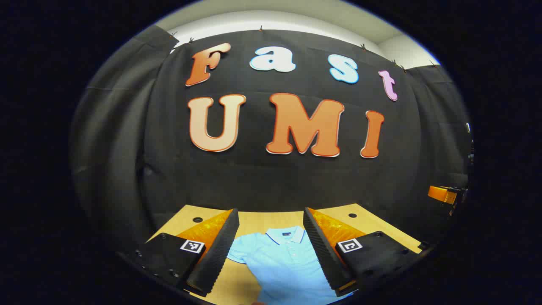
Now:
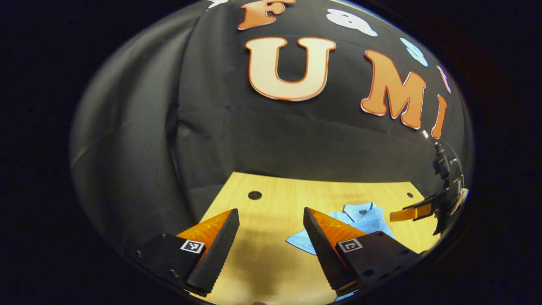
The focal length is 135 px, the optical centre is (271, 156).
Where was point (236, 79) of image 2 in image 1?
[183, 132]
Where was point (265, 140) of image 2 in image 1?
[203, 180]
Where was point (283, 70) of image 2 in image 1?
[211, 126]
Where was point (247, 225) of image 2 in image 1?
hidden
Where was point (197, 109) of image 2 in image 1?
[157, 155]
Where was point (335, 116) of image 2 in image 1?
[248, 160]
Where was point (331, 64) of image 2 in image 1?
[241, 117]
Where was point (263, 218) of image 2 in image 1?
hidden
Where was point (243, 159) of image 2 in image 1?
[191, 194]
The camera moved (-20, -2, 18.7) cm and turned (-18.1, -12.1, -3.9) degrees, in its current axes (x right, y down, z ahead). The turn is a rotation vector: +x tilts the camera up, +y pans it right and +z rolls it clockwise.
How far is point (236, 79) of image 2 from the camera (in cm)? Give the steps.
Same point in image 1: (183, 132)
Lens distortion: too large to triangulate
Depth ≈ 45.2 cm
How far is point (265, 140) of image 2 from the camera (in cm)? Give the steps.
Same point in image 1: (203, 180)
Lens distortion: too large to triangulate
Depth ≈ 54.9 cm
